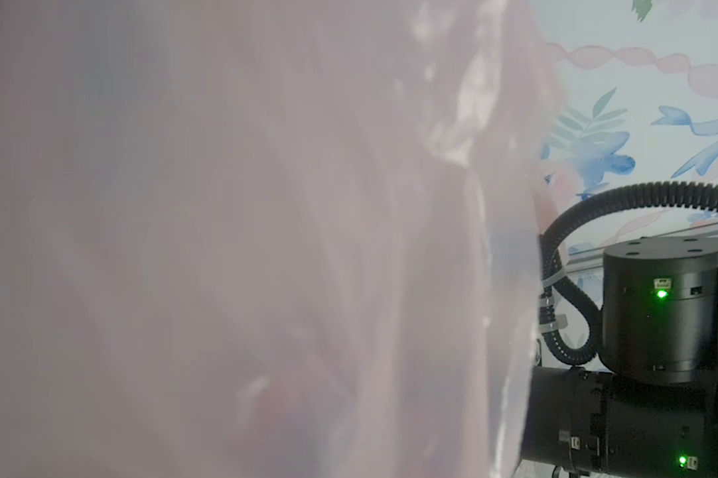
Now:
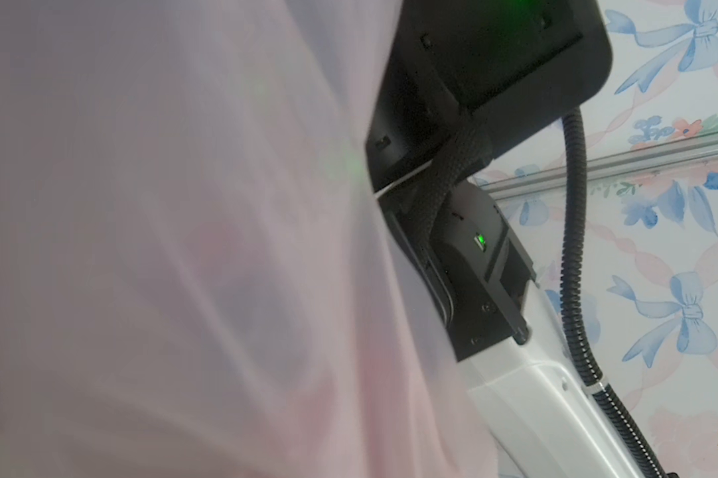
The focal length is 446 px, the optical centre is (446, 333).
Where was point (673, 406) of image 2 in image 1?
out of view
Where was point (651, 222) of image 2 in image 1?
hidden
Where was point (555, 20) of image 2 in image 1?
moved
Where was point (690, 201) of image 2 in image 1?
out of view
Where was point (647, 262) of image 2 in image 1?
hidden
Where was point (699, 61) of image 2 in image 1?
out of view
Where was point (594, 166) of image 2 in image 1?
[651, 243]
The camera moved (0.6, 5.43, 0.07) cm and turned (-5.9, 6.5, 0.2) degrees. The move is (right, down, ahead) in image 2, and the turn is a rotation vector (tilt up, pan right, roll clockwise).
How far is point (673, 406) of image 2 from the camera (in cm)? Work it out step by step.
Match in image 1: out of view, so can't triangulate
Depth ~ 77.4 cm
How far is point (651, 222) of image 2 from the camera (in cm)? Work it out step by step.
Match in image 1: hidden, so can't triangulate
Depth ~ 85.2 cm
